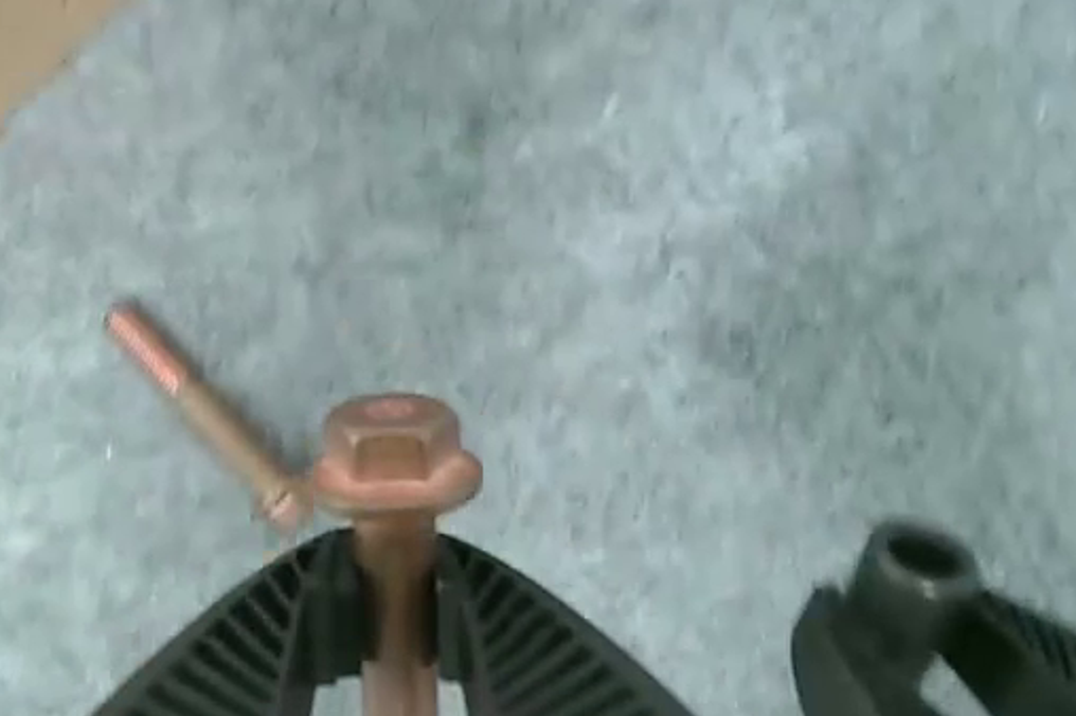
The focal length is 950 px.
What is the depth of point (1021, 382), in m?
0.285
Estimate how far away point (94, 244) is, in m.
0.258
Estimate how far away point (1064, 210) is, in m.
0.285
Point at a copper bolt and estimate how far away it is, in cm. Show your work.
Location: (282, 498)
Edges: (111, 307), (302, 523)
Span in the image = sqrt((302 - 111)**2 + (523 - 307)**2) = 288 px
Actual span ~ 7.6 cm
Depth = focal length * actual span / span in the image = 950 * 7.6 / 288 = 25.1 cm
